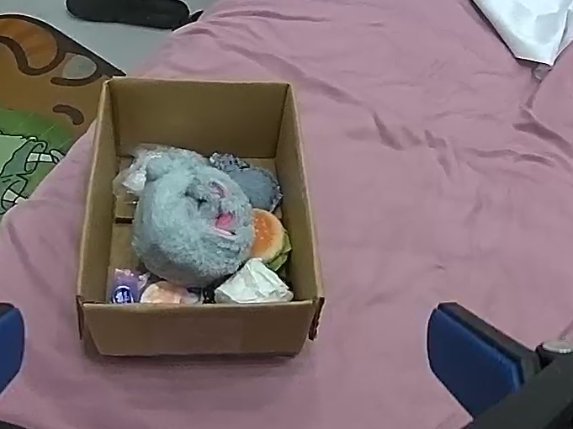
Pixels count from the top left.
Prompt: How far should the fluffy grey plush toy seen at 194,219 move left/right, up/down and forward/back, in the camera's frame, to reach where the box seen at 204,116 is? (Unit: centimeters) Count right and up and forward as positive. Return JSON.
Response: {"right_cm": 0.3, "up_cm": 7.5, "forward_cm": 9.2}

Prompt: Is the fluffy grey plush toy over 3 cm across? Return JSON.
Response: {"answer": true}

